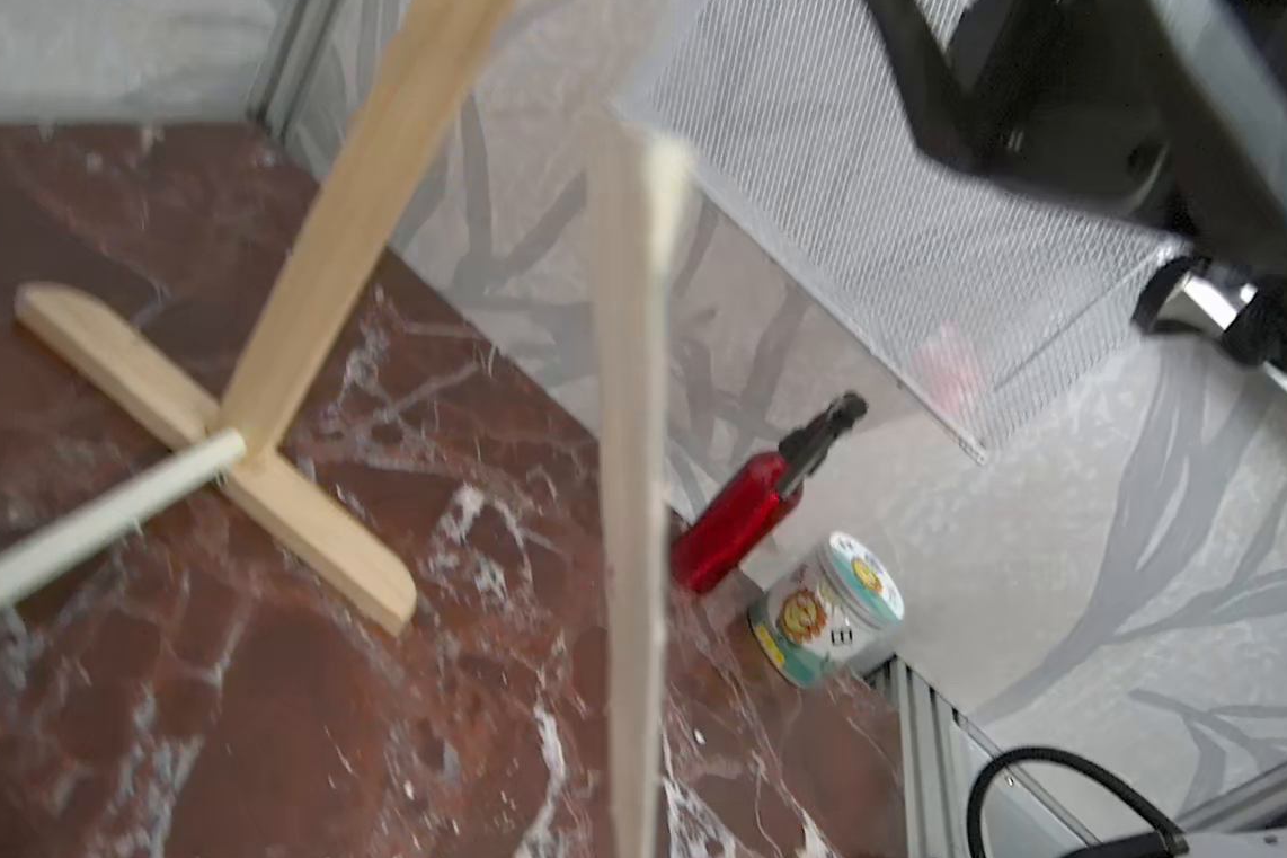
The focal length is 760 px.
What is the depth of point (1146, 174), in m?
0.178
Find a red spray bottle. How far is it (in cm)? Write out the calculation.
Position in the image: (759, 496)
Endpoints: (675, 580), (859, 396)
Apparent size = √((859 − 675)² + (580 − 396)²) = 260 px
Actual size ≈ 18.7 cm
Distance = focal length × actual size ÷ apparent size = 760 × 18.7 ÷ 260 = 54.7 cm
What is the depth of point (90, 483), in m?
0.325
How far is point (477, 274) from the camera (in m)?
0.692
